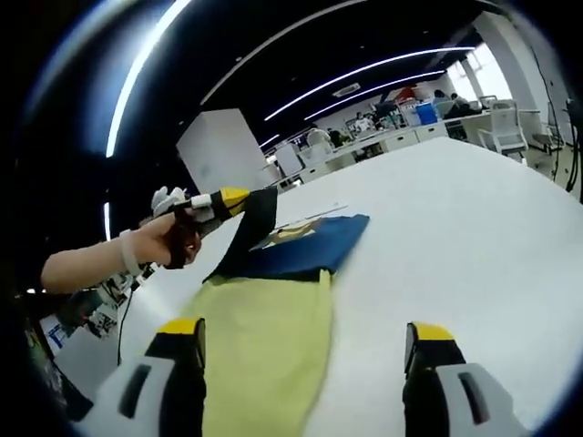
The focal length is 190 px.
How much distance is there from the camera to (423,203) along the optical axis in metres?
0.269

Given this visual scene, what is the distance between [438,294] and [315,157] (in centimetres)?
239.7

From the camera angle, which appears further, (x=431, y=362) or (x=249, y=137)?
(x=249, y=137)

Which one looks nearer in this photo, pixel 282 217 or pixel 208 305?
pixel 208 305

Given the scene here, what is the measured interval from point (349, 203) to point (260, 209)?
0.223 metres

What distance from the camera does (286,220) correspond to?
565mm

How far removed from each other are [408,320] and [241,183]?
2.990 m

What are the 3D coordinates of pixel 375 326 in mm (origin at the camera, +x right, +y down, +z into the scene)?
(61, 78, 138)

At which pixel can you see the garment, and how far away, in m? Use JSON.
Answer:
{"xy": [273, 341], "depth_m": 0.171}

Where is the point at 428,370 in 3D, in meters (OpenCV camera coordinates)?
(0.053, 0.057, 0.051)

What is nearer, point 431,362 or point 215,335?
point 431,362

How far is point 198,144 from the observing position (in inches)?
103.31

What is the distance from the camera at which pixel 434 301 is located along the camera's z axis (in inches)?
4.89

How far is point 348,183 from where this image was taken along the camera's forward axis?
62.4 cm

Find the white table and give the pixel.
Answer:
(474, 237)

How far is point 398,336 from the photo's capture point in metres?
0.118

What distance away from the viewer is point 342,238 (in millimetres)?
286

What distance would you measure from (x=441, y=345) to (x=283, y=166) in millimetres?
2603

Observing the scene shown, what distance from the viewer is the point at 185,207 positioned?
25.9cm
